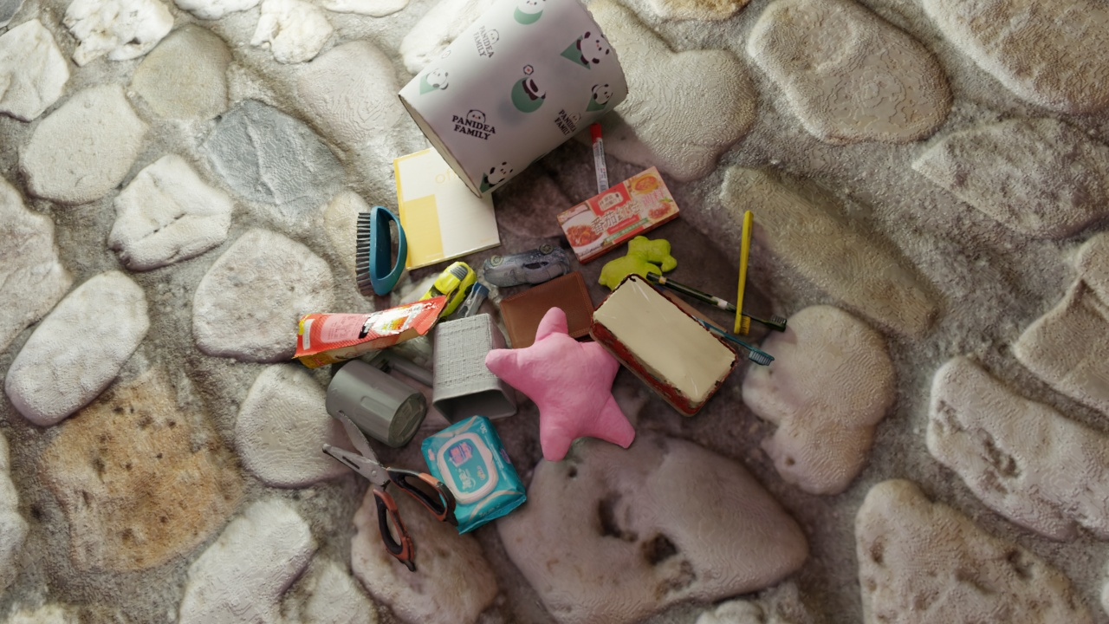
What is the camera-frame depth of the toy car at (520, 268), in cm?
108.1
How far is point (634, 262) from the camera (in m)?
1.04
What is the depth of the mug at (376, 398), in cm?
104.3
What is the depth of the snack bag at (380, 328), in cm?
106.1
